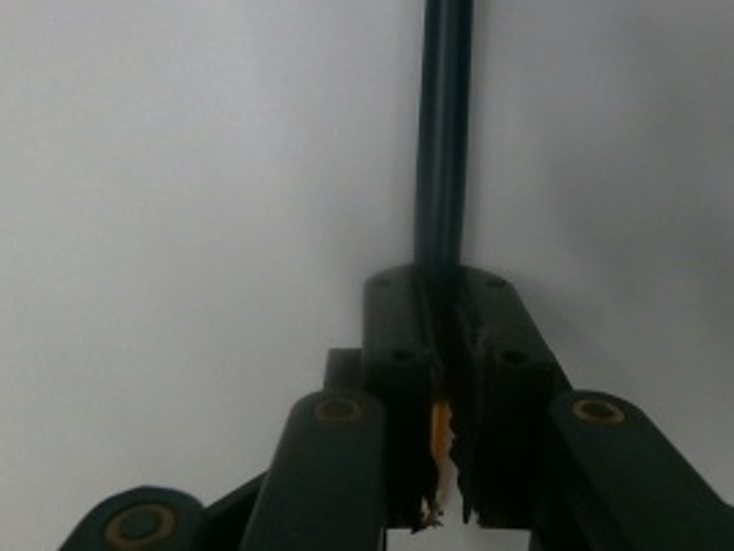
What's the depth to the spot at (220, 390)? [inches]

around 4.4 inches

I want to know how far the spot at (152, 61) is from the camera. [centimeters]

around 9.8 centimeters

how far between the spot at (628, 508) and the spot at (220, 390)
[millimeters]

around 78 millimeters

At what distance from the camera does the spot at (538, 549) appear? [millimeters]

around 73 millimeters

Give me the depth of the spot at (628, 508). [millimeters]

around 54 millimeters

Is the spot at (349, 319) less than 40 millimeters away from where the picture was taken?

no

